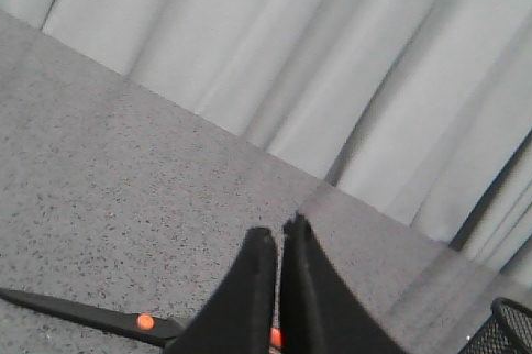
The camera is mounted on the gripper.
Question: Give the straight-line distance between the scissors near x=143, y=327 and the tool tip.
a: 22.3 cm
b: 48.2 cm
Answer: a

